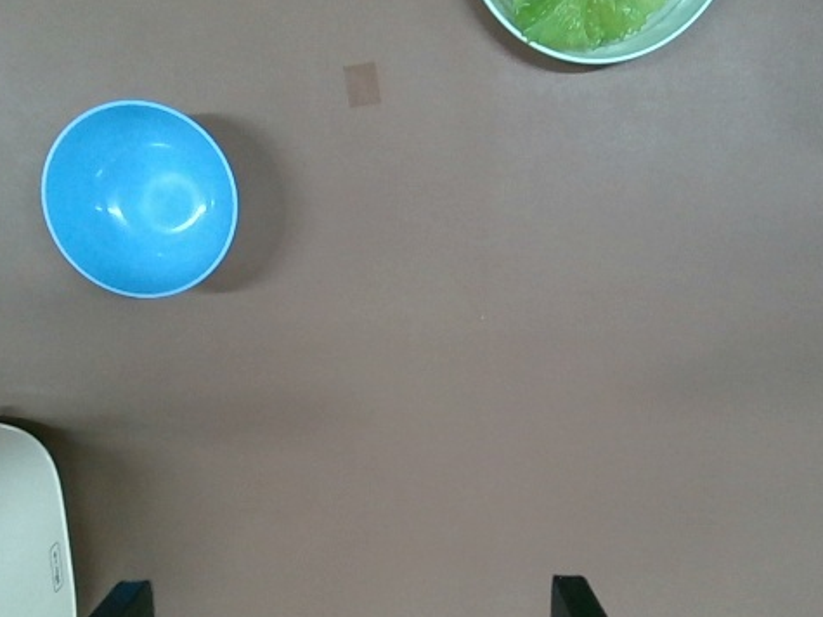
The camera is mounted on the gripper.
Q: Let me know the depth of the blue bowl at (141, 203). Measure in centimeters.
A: Roughly 50.5 centimeters.
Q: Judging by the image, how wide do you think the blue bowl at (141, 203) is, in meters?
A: Approximately 0.132 meters.
